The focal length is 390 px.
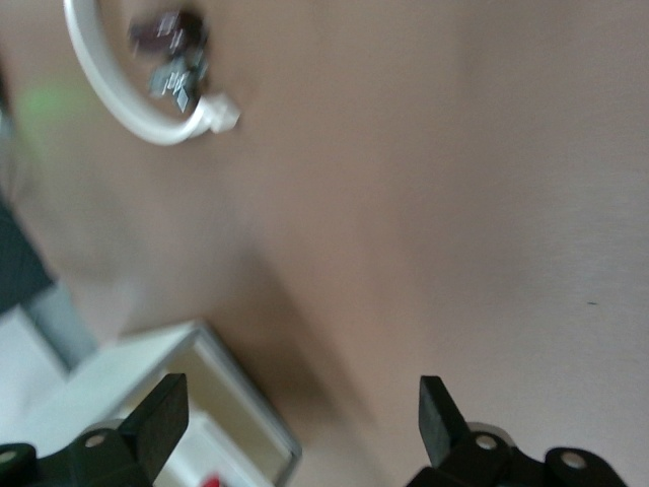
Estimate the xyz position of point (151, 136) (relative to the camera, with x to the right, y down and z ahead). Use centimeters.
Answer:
(-16.5, -10.4, 36.5)

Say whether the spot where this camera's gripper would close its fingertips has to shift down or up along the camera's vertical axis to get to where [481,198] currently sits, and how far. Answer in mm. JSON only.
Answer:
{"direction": "up", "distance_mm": 96}

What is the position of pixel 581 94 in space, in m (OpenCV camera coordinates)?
(0.138, -0.083, 0.211)

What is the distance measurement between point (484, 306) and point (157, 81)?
332 millimetres

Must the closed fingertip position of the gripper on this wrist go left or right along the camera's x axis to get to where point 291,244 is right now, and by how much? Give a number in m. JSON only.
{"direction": "left", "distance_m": 0.025}

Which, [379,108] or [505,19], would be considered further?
[379,108]

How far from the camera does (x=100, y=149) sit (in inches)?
18.06

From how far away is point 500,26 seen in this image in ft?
0.698

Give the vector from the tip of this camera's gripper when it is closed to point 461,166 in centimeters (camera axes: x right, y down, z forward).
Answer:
(10.1, -11.7, 9.9)

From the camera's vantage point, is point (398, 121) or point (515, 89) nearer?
point (515, 89)

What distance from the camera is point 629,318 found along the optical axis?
26.2cm

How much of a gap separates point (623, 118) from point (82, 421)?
564 mm

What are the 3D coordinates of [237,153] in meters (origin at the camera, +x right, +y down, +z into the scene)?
(-0.082, -0.085, 0.356)

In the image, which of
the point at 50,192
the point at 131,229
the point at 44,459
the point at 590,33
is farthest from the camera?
the point at 50,192

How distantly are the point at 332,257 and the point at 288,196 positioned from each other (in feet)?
0.226

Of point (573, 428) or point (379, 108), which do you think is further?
point (573, 428)

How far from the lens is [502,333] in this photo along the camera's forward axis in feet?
1.048

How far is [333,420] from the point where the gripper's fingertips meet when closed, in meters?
0.405

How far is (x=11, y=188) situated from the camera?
0.636 meters

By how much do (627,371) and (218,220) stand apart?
0.381 meters

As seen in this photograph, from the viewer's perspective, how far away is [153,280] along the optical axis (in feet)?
1.863

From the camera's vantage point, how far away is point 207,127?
13.82 inches

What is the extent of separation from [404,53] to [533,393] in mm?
294

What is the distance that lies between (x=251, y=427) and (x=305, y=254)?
1.242 ft

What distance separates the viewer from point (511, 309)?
0.303 metres

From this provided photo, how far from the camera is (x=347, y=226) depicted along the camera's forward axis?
0.339 metres

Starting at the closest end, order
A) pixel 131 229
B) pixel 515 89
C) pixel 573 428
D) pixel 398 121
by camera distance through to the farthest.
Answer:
1. pixel 515 89
2. pixel 398 121
3. pixel 573 428
4. pixel 131 229
